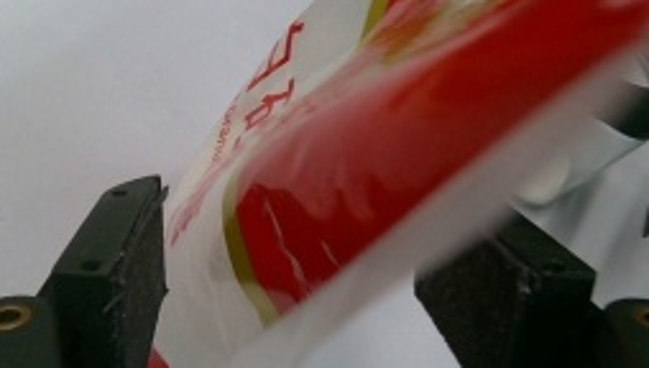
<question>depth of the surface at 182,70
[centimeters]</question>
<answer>27.1 cm</answer>
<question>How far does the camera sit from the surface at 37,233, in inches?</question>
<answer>8.0 in</answer>
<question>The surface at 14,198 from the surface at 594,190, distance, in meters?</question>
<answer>0.304 m</answer>
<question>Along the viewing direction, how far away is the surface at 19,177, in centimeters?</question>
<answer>21.1 cm</answer>
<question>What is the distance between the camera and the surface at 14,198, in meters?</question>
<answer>0.206 m</answer>
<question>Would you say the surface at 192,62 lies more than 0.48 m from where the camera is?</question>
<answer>No</answer>
